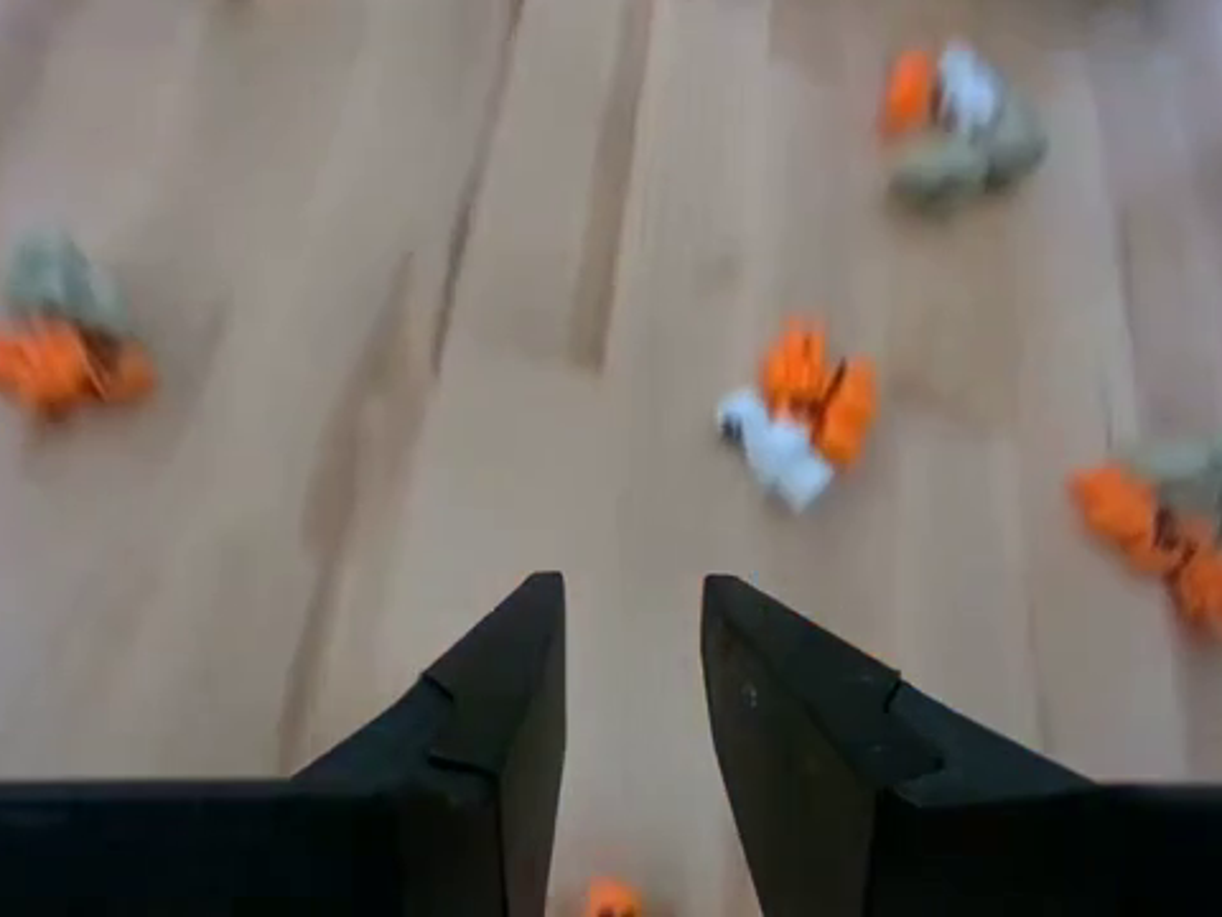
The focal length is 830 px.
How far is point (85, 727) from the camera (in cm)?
16.9
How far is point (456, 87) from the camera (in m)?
0.248
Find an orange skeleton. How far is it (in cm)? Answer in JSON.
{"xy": [1169, 543], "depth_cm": 23.7}
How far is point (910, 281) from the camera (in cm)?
26.2
